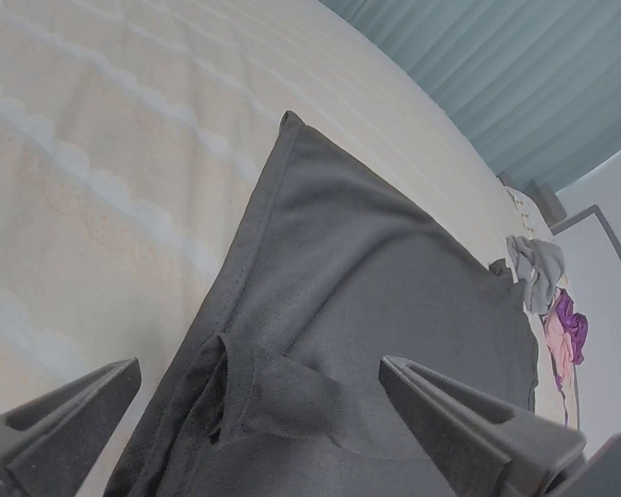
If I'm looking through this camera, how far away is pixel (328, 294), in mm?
165 mm
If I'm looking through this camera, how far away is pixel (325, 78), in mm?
346 mm
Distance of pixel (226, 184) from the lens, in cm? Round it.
16 cm
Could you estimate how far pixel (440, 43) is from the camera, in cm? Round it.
112 cm
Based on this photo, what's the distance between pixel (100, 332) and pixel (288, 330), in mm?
91 mm
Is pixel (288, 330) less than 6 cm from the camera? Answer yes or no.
no
